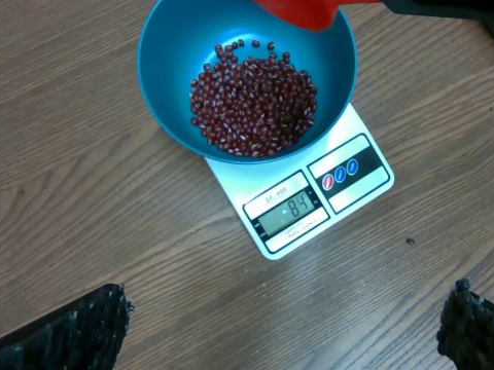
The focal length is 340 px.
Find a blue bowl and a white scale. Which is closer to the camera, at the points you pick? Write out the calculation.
Blue bowl: pixel (191, 25), depth: about 29.3 cm
White scale: pixel (294, 194), depth: about 32.3 cm
Comparison: 29.3 < 32.3
Closer to the camera: blue bowl
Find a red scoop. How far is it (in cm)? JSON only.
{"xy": [311, 14], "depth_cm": 19.3}
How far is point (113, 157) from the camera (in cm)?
33.8
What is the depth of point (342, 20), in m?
0.263
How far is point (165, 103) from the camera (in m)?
0.274
